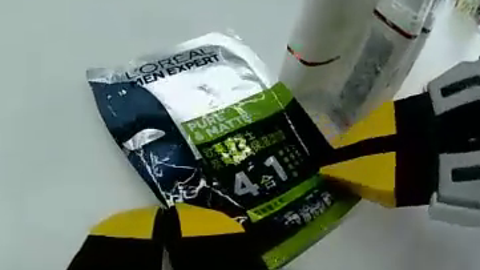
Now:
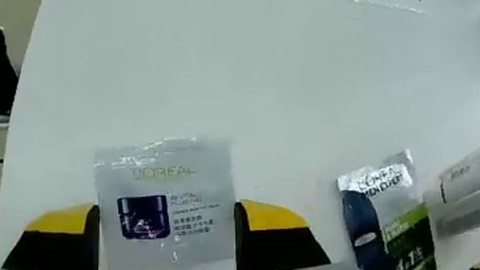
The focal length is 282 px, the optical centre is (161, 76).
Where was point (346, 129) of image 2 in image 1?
[117, 34]
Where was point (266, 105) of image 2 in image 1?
[23, 32]
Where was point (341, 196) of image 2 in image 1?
[92, 91]
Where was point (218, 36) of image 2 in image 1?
[4, 1]
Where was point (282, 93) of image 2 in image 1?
[44, 21]
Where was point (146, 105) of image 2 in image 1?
out of view
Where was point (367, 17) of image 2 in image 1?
out of view
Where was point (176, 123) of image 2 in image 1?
out of view
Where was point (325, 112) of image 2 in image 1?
[90, 25]
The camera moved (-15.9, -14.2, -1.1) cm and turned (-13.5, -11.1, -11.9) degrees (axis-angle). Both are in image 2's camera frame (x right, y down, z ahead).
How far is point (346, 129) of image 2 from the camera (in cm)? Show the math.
Same point in image 1: (117, 34)
Lens distortion: too large to triangulate
Depth ≈ 22.7 cm
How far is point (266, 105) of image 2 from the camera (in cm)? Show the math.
Same point in image 1: (23, 32)
Lens distortion: too large to triangulate
Depth ≈ 24.3 cm
